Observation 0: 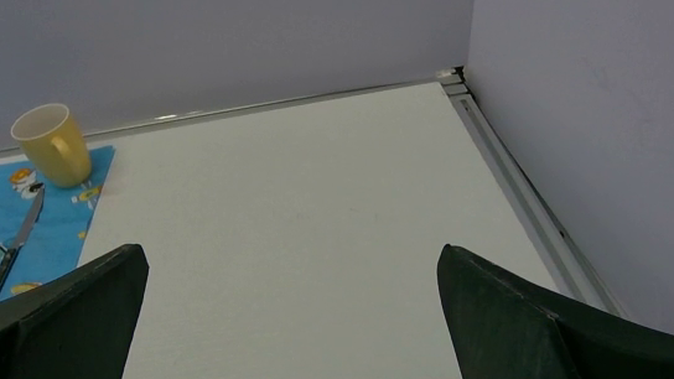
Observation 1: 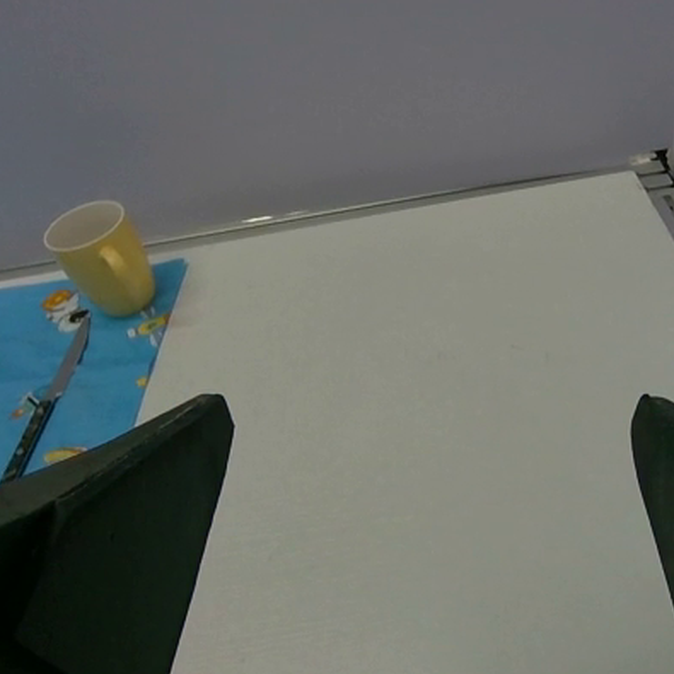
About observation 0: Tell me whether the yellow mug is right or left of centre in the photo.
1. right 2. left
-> 2
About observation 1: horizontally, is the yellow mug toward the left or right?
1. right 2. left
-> 2
